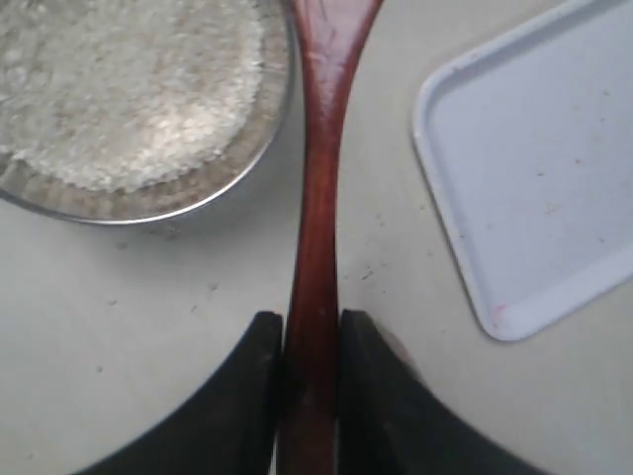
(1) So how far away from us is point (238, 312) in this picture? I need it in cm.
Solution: 28.3 centimeters
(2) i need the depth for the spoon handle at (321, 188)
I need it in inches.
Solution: 4.0 inches
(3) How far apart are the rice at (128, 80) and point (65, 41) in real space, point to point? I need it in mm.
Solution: 25 millimeters
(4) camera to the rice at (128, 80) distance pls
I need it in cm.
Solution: 19.5 centimeters
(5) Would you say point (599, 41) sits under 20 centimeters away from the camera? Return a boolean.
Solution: false
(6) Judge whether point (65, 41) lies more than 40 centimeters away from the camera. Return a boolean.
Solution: false
